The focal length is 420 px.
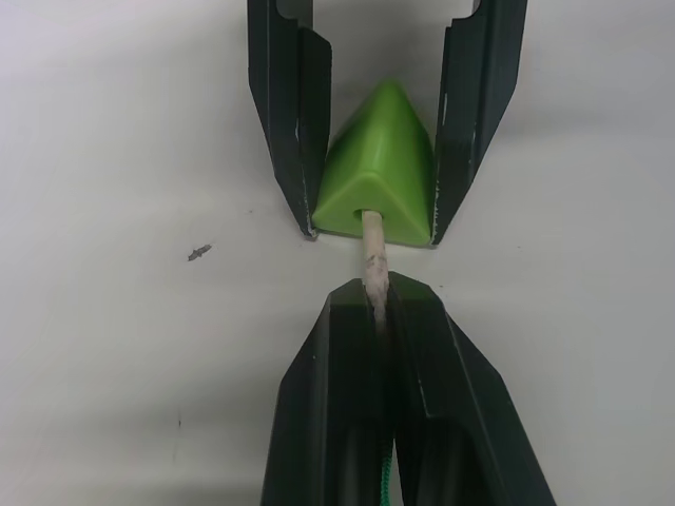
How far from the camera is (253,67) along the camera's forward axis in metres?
0.093

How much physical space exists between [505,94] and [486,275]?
1.72 inches

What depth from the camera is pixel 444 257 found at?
110 millimetres

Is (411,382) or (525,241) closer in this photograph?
(411,382)

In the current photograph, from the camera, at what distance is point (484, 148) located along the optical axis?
0.092 m

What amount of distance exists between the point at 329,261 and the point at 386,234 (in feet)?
0.057

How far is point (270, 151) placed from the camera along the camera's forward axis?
3.90 inches

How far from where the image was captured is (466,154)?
0.092 metres

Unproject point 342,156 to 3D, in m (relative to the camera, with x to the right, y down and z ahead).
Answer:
(0.001, -0.024, 0.105)

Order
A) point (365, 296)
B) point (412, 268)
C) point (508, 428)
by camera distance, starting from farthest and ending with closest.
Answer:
point (412, 268)
point (365, 296)
point (508, 428)

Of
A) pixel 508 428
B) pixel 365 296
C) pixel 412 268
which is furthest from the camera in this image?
pixel 412 268

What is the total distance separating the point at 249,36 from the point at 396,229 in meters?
0.056

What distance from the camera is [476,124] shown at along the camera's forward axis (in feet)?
0.294

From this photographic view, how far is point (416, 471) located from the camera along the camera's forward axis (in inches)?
2.41

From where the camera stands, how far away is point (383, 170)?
0.306 ft

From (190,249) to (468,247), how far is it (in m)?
0.079

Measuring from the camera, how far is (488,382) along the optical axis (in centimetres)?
6.3

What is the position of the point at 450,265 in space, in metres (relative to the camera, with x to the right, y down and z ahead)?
(0.030, 0.003, 0.109)

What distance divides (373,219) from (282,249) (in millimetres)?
30

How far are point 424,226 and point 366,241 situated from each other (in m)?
0.015

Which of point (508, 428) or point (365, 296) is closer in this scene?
point (508, 428)

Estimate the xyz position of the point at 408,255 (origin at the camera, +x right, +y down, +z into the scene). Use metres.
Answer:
(0.019, 0.001, 0.112)

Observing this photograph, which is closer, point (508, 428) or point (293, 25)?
point (508, 428)
